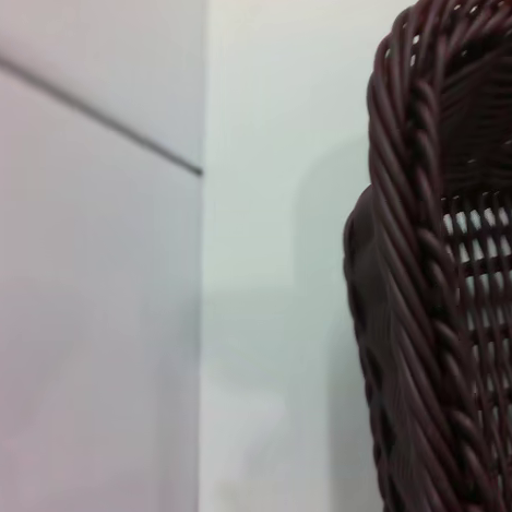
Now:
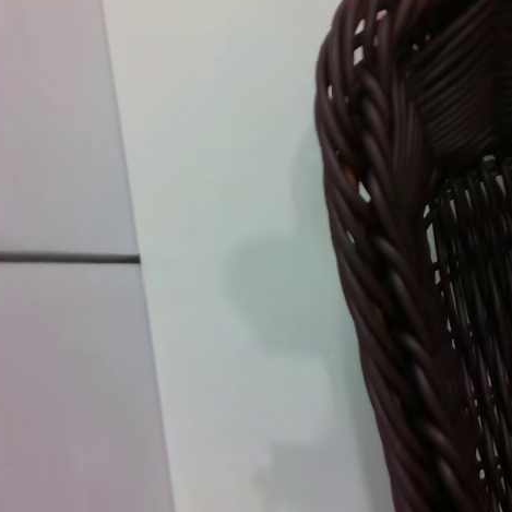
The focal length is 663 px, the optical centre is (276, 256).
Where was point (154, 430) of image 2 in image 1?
[194, 319]
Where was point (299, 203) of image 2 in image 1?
[350, 144]
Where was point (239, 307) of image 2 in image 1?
[284, 226]
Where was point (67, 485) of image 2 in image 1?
[131, 329]
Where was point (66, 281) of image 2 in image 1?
[151, 164]
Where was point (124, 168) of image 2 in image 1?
[201, 92]
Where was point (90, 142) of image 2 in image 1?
[181, 59]
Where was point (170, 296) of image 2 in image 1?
[224, 208]
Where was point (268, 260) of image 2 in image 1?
[315, 189]
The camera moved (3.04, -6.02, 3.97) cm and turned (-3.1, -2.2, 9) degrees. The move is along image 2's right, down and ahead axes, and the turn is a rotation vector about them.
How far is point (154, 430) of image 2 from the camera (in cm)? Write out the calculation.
Match in image 1: (194, 319)
Lens distortion: small
Corrected for the turn = (194, 319) rotated by (3.1, 2.2, -9) degrees = (228, 293)
Disparity in y = 293 − 430 = -137 px
Pixels from centre = 293 − 256 = 37 px
Depth = (focal length × move down − pixels from centre × move ahead) ÷ disparity = (663 × (-6.02) − 37 × 3.97) ÷ (-137) = (-3991.26 − 146.89) ÷ (-137) = -4138.15 ÷ (-137) = 30.2 cm
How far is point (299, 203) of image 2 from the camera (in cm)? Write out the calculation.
Match in image 1: (350, 144)
Lens distortion: small
Corrected for the turn = (350, 144) rotated by (3.1, 2.2, -9) degrees = (355, 94)
Disparity in y = 94 − 203 = -109 px
Pixels from centre = 94 − 256 = -162 px
Depth = (focal length × move down − pixels from centre × move ahead) ÷ disparity = (663 × (-6.02) − (-162) × 3.97) ÷ (-109) = (-3991.26 − (-643.14)) ÷ (-109) = -3348.12 ÷ (-109) = 30.7 cm
